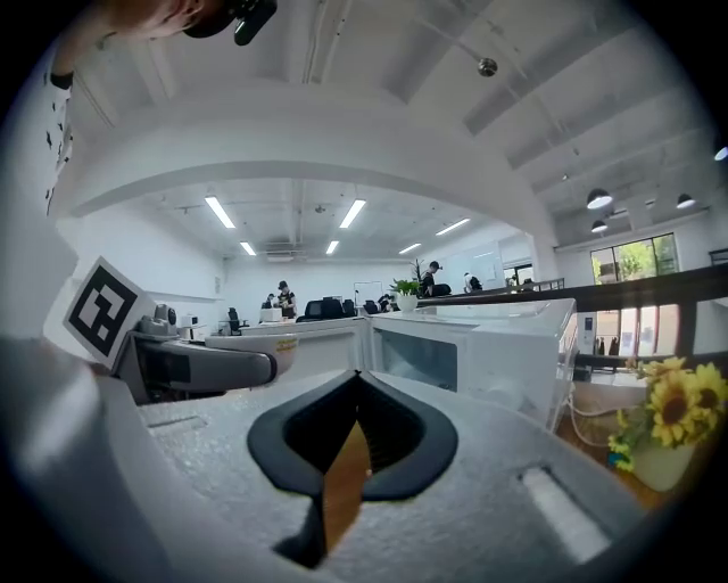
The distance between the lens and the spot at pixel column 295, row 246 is 5.29 m.
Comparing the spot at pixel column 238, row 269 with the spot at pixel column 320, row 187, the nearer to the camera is the spot at pixel column 320, row 187.
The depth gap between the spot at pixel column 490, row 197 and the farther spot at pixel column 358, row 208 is 1.09 m.
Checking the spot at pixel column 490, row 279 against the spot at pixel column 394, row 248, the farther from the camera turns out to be the spot at pixel column 394, row 248.
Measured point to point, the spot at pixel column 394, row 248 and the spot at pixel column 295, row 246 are 3.55 m apart.
